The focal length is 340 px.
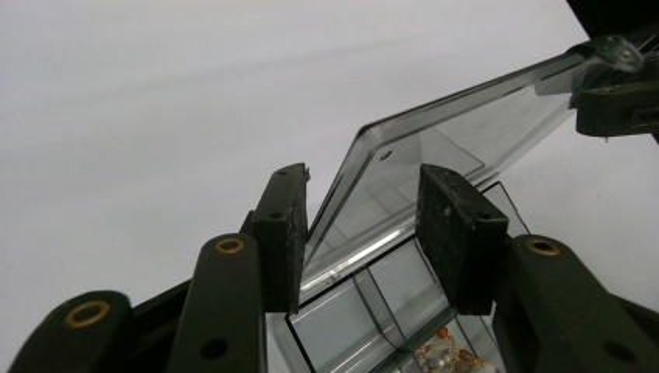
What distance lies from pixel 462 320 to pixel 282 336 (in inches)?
5.32

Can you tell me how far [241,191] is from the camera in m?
0.213

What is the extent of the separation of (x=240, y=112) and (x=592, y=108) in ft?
0.659

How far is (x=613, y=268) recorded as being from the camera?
338mm

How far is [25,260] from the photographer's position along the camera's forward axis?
6.36 inches

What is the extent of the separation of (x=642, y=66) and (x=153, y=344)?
23.8 cm

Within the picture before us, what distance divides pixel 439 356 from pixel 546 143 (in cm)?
26.4

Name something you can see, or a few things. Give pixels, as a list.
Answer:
- lid (435,148)

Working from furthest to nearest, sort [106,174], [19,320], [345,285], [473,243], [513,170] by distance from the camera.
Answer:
[513,170] → [345,285] → [106,174] → [19,320] → [473,243]

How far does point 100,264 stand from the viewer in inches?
6.78

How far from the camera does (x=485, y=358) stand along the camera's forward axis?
0.802 feet

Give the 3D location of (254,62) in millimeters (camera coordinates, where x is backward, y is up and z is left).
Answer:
(-249, 92, 56)

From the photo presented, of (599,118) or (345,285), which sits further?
(345,285)

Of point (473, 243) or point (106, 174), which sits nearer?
point (473, 243)

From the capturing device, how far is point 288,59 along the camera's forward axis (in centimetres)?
26.3

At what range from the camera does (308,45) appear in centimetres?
27.6

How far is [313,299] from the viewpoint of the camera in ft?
0.682

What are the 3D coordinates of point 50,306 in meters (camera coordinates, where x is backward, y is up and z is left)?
(-0.160, -0.057, 0.133)
